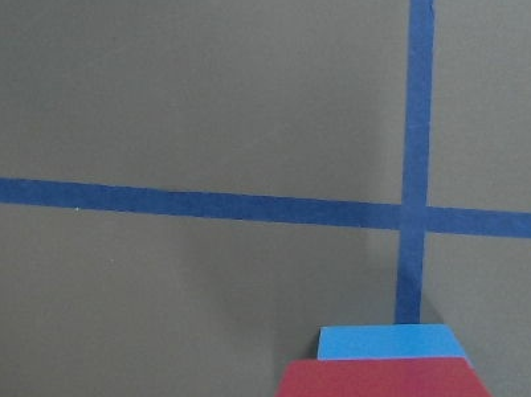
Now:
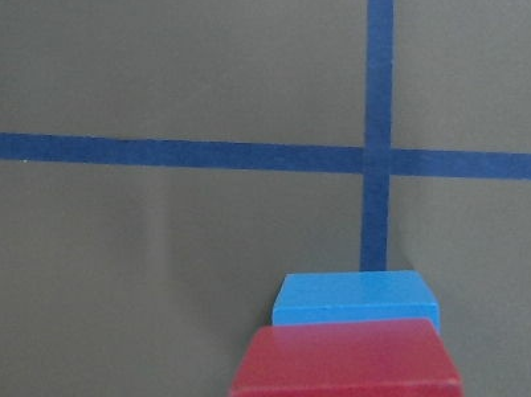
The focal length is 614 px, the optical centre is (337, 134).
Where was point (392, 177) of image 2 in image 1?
[428, 234]
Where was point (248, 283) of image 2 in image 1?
[287, 332]
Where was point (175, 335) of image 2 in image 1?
[216, 380]
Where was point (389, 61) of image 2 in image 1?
[427, 122]
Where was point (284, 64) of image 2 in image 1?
[326, 122]
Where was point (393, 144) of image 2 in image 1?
[430, 203]
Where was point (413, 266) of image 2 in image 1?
[446, 320]
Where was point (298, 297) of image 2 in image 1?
[341, 354]
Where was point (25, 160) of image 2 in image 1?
[78, 209]
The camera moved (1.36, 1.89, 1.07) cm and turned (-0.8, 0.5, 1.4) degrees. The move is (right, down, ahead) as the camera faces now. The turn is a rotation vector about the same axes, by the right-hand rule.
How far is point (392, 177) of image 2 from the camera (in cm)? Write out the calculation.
Match in image 1: (428, 234)
Lens distortion: small
With the camera's turn undone = (428, 234) rotated by (0.8, -0.5, -1.4) degrees = (425, 223)
Parallax in y = 223 - 177 = 46 px
Pixels from centre = 223 - 134 = 89 px
Depth = (focal length * move down - pixels from centre * move ahead) / parallax = (614 * 1.89 - 89 * 1.07) / 46 = (1160.46 - 95.23) / 46 = 1065.23 / 46 = 23.2 cm
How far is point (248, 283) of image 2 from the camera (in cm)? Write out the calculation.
Match in image 1: (287, 332)
Lens distortion: small
With the camera's turn undone = (287, 332) rotated by (0.8, -0.5, -1.4) degrees = (287, 324)
Parallax in y = 324 - 283 = 41 px
Pixels from centre = 324 - 134 = 190 px
Depth = (focal length * move down - pixels from centre * move ahead) / parallax = (614 * 1.89 - 190 * 1.07) / 41 = (1160.46 - 203.3) / 41 = 957.16 / 41 = 23.3 cm
